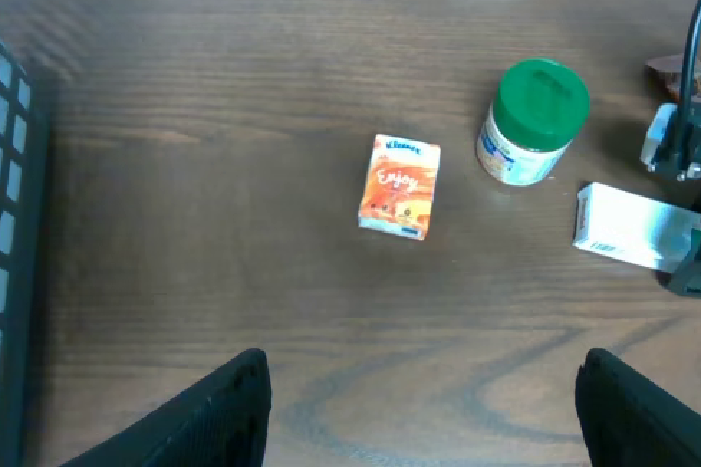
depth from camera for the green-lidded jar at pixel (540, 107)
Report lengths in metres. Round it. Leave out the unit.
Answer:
0.33
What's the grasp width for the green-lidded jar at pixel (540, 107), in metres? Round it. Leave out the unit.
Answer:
0.06
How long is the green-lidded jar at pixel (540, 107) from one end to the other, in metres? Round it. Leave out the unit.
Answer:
0.10
